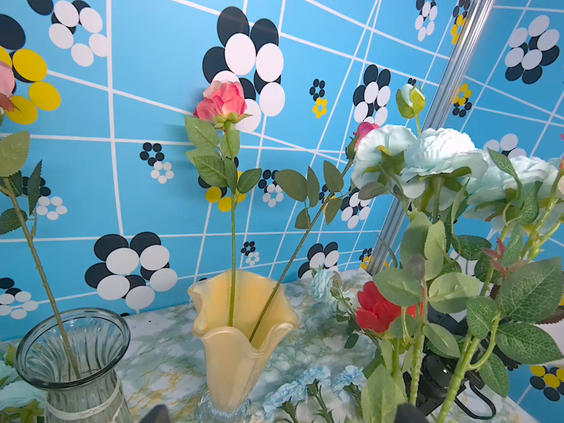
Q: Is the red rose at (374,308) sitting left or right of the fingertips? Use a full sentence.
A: The side of the gripper that the red rose at (374,308) is on is the right.
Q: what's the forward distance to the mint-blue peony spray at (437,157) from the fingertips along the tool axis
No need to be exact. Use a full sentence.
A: Projected onto the approach axis, the distance from the fingertips to the mint-blue peony spray at (437,157) comes to 20 cm.
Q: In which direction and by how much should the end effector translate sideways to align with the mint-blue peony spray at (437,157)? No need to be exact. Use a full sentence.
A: The left-right offset of the mint-blue peony spray at (437,157) with respect to the end effector is 13 cm to the right.
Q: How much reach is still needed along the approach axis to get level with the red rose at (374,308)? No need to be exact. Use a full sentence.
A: In the gripper's forward direction, the gap from the tips to the red rose at (374,308) measures 20 cm.
